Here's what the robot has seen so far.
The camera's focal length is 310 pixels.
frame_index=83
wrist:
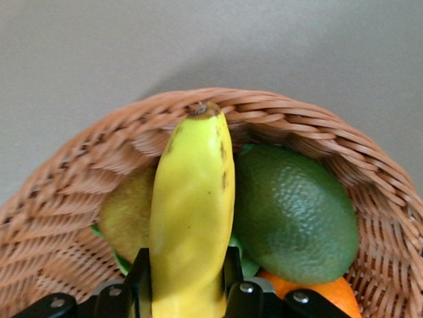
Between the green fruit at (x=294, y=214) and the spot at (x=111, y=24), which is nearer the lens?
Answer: the green fruit at (x=294, y=214)
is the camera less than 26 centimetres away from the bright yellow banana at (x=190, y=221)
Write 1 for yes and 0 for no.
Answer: 1
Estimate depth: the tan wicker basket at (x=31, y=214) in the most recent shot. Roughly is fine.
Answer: I'd estimate 17 centimetres.
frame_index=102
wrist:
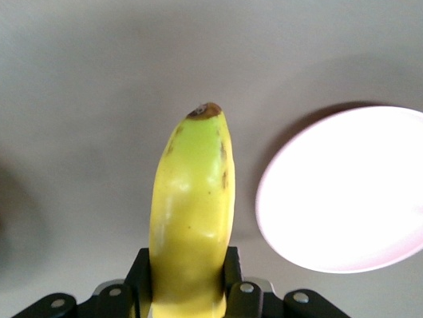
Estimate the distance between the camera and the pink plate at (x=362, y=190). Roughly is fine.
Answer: It's roughly 32 centimetres from the lens.
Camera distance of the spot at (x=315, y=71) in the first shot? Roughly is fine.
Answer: Around 20 centimetres.
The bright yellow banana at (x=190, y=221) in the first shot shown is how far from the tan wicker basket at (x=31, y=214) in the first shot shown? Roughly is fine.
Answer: approx 10 centimetres
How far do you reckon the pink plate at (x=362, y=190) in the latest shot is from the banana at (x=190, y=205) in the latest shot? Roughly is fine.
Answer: I'd say 25 centimetres.
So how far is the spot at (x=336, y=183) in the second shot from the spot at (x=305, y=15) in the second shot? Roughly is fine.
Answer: About 16 centimetres apart.
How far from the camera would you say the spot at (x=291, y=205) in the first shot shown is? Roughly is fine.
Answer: Maybe 15 centimetres.
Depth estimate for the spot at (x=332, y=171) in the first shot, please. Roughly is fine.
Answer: It's about 17 centimetres away.
